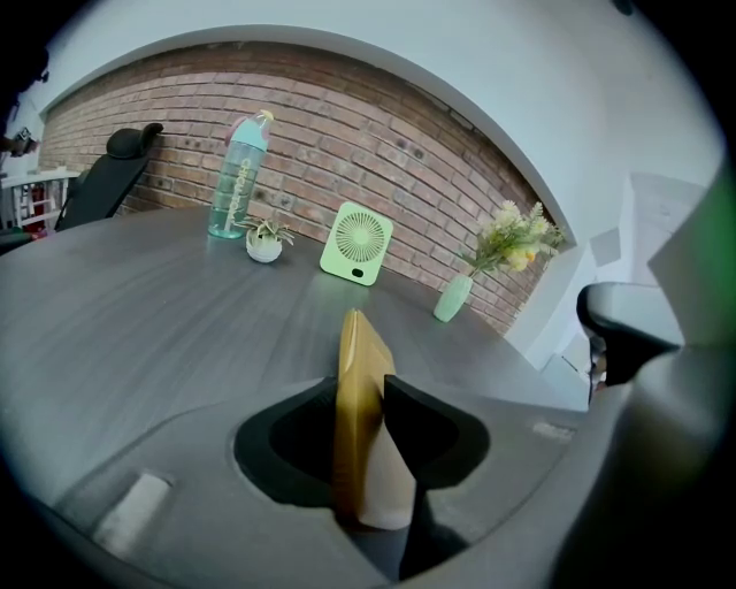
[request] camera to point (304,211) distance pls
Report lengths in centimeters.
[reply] 55.8cm
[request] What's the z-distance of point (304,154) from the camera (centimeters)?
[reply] 47.8cm
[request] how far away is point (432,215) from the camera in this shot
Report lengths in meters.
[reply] 0.620m
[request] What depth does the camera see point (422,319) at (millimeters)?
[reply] 373mm
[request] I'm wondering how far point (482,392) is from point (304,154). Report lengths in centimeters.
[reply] 77.3cm
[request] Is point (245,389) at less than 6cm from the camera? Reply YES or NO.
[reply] NO
